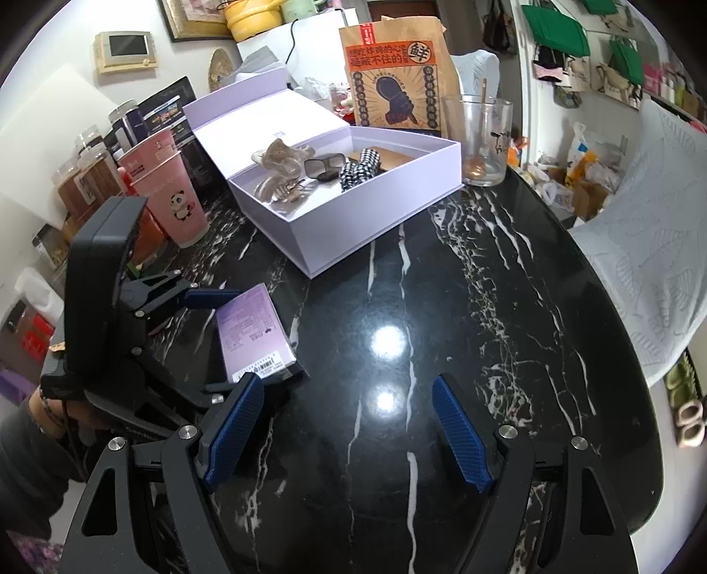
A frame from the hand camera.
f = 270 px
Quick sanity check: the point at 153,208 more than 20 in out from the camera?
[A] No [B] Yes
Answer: [A]
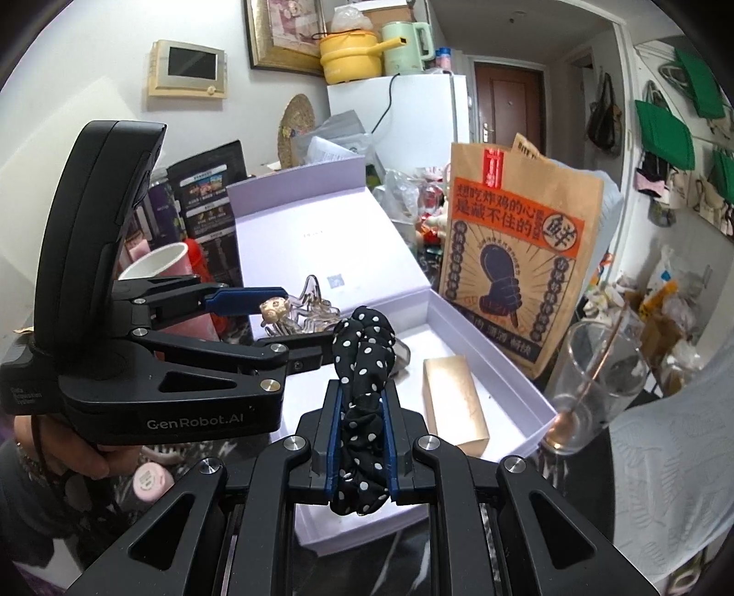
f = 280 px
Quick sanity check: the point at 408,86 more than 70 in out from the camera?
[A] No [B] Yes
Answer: [A]
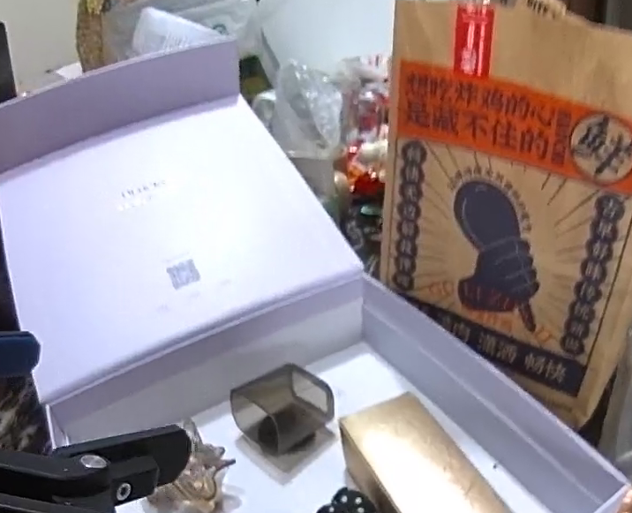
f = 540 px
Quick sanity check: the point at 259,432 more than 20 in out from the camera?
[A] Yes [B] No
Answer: [B]
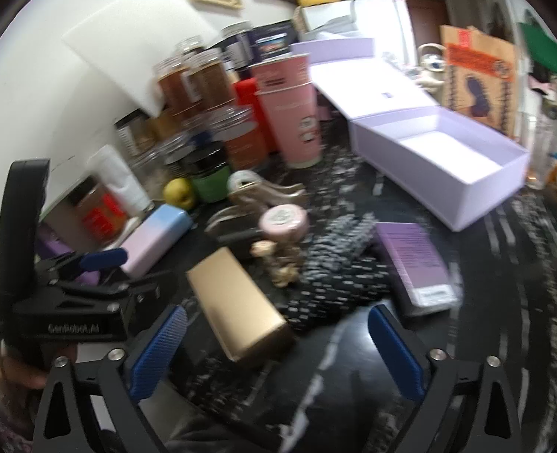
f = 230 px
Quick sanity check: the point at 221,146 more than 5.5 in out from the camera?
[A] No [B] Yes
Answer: [B]
